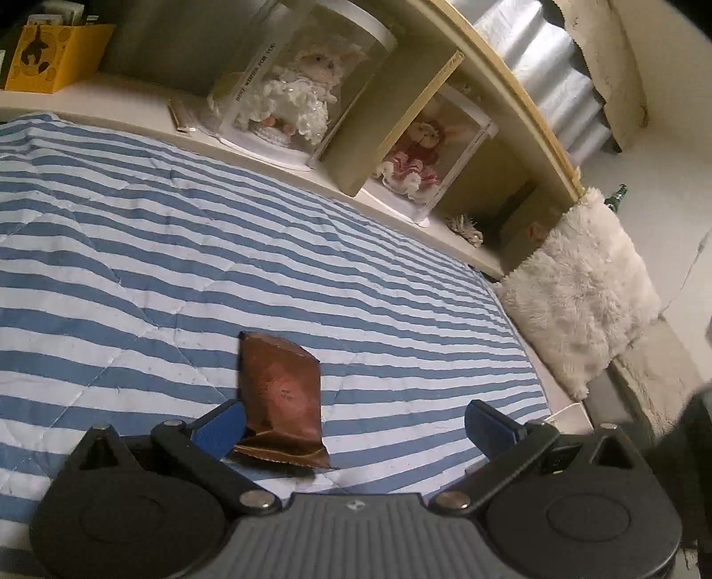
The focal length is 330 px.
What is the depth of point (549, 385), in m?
0.573
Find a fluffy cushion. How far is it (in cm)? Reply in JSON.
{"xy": [579, 285], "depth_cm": 55.9}
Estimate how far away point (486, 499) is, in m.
0.060
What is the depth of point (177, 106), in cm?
31.6
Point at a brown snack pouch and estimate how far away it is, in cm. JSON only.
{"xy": [281, 397], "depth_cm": 15.6}
